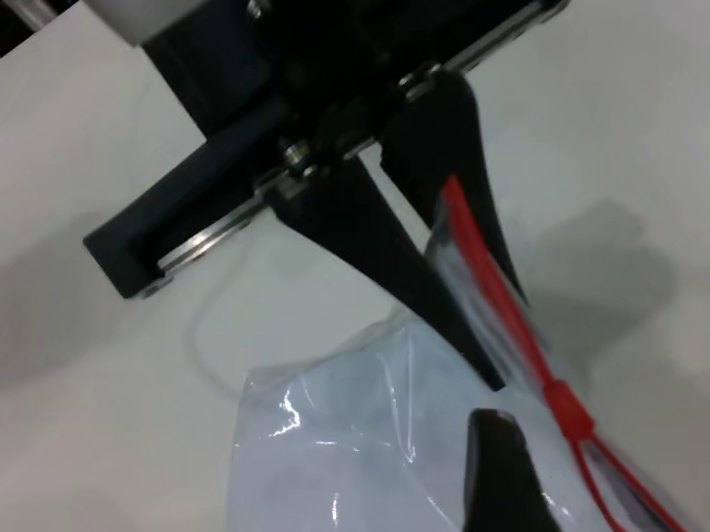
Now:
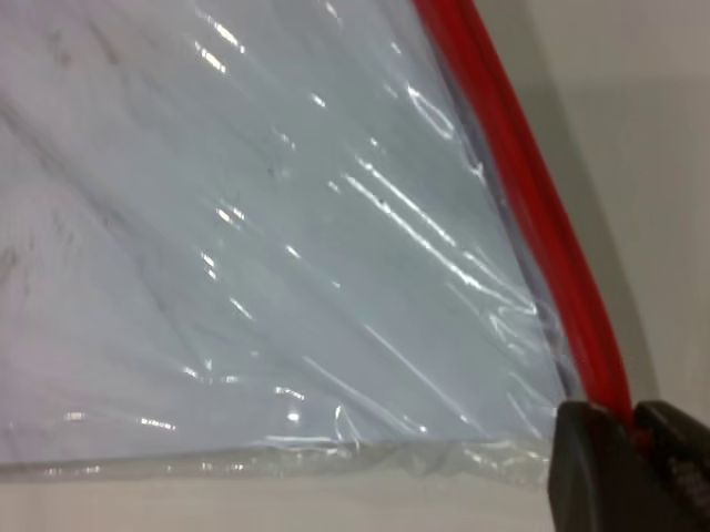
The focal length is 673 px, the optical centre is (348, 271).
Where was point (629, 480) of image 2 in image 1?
on the gripper
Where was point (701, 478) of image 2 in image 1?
on the gripper
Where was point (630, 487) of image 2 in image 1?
on the gripper
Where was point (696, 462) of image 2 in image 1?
on the gripper
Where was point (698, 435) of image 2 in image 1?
on the gripper
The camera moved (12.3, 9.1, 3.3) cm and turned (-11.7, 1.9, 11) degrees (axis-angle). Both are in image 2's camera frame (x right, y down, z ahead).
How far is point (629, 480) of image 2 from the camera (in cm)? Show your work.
In image 1: it moves with the camera, so can't triangulate
Depth by eye ≈ 9.9 cm
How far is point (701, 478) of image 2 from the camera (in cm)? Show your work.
In image 1: it moves with the camera, so can't triangulate
Depth by eye ≈ 10.4 cm
